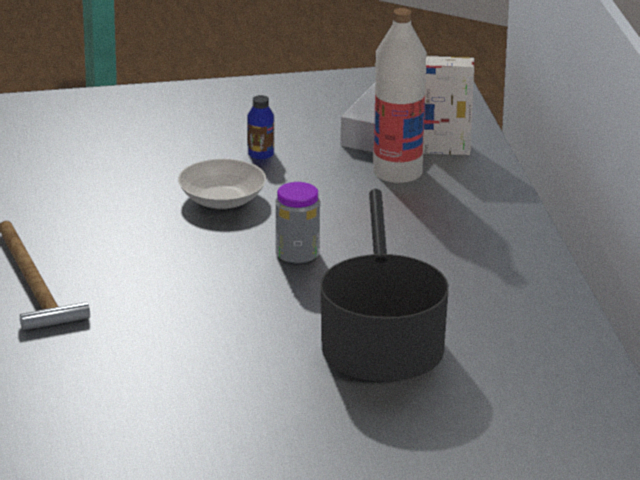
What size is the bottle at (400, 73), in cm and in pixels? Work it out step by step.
Physical size ≈ 31.9 cm
Endpoints: (397, 182), (402, 8)
Size in the image = sqrt((402 - 397)^2 + (182 - 8)^2) = 174 px
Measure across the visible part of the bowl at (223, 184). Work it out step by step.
Physical size ≈ 14.7 cm
Endpoints: (179, 184), (263, 184)
Size in the image = 263 - 179 = 84 px
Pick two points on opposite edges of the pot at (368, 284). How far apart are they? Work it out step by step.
Physical size ≈ 19.9 cm
Endpoints: (321, 281), (448, 290)
Size in the image = sqrt((448 - 321)^2 + (290 - 281)^2) = 127 px
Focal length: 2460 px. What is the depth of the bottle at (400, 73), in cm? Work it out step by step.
Distance from the camera = focal length * physical size / size in the image = 2460 * 31.9 / 174 = 451.0 cm
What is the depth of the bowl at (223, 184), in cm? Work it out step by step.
Distance from the camera = focal length * physical size / size in the image = 2460 * 14.7 / 84 = 430.5 cm
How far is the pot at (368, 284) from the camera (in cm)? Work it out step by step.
Distance from the camera = focal length * physical size / size in the image = 2460 * 19.9 / 127 = 385.5 cm
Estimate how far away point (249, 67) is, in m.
6.692
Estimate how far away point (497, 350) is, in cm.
388.0
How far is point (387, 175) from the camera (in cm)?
437.1
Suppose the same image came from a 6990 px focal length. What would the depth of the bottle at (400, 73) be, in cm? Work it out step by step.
Distance from the camera = focal length * physical size / size in the image = 6990 * 31.9 / 174 = 1281.5 cm
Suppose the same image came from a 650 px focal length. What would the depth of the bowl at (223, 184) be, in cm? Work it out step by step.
Distance from the camera = focal length * physical size / size in the image = 650 * 14.7 / 84 = 113.8 cm
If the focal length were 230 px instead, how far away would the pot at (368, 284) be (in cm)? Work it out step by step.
Distance from the camera = focal length * physical size / size in the image = 230 * 19.9 / 127 = 36.0 cm
